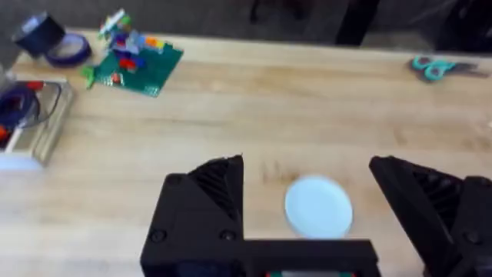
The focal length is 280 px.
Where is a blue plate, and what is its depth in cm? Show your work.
Pixel: (318, 205)
Edges: (284, 207), (351, 207)
Size in the image = 351 - 284 = 67 px
True size: about 11.5 cm
Distance from the camera = focal length * true size / size in the image = 280 * 11.5 / 67 = 48.1 cm
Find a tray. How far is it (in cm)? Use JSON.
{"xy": [31, 115], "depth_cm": 50.0}
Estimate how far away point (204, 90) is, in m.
0.62
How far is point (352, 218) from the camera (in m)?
0.48
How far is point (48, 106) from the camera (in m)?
0.53
